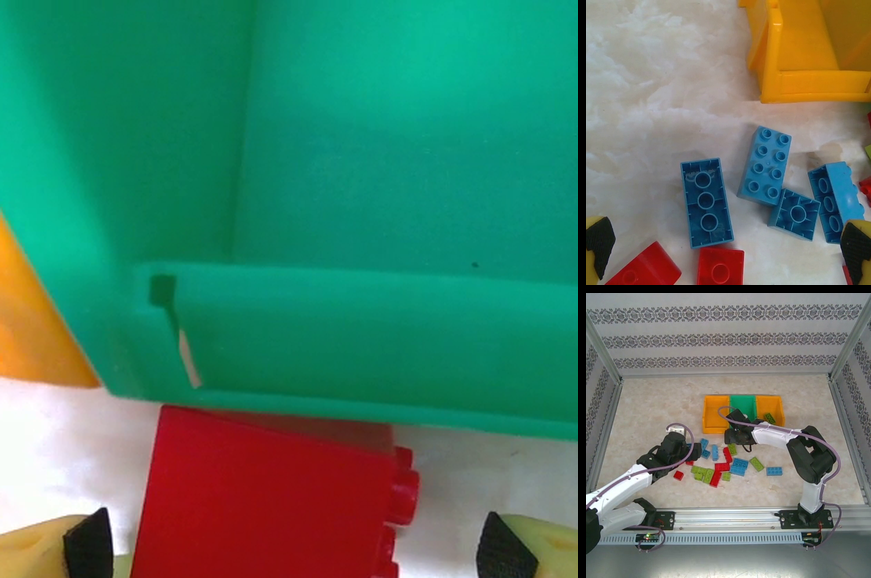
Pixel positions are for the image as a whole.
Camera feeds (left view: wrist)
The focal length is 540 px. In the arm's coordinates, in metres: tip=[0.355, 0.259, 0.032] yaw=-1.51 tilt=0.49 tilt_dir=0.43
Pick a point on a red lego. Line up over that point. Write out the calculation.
Red lego: at (262, 511)
Going straight down, the gripper lands at: (293, 541)
Error right in the picture ≈ -0.004 m
Error up in the picture ≈ 0.008 m
Picture right, in the arm's axes = (cos(yaw), sin(yaw)) = (cos(-1.51), sin(-1.51)) = (0.061, -0.998)
Picture up, in the arm's axes = (-sin(yaw), cos(yaw)) = (0.998, 0.061)
Move = error right × picture right + error up × picture up = -0.004 × (0.061, -0.998) + 0.008 × (0.998, 0.061) = (0.008, 0.004) m
Goal = tip + move = (0.355, 0.259) + (0.008, 0.004) = (0.363, 0.263) m
Distance to move = √(0.008² + 0.004²) = 0.009 m
Lined up already (within 0.02 m)? 0.009 < 0.02, so yes
